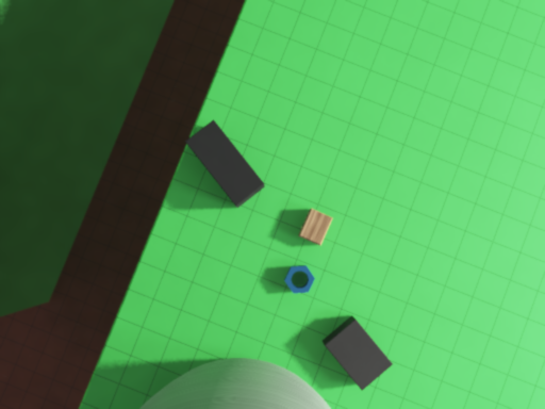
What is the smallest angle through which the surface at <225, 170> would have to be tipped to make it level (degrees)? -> 0
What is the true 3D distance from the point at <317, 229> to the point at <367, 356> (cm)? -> 12.9
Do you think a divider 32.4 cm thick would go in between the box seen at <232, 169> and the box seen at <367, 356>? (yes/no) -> no
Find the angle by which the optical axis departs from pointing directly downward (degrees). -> 3
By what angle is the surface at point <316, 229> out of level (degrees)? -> 0
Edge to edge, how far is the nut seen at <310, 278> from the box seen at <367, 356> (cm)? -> 4.7
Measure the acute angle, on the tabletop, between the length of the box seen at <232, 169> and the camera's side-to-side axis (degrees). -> 52
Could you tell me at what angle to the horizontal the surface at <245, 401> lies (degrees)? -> 90
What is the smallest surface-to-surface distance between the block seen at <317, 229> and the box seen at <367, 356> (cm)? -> 7.6
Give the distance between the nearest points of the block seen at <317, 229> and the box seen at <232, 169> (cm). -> 5.0
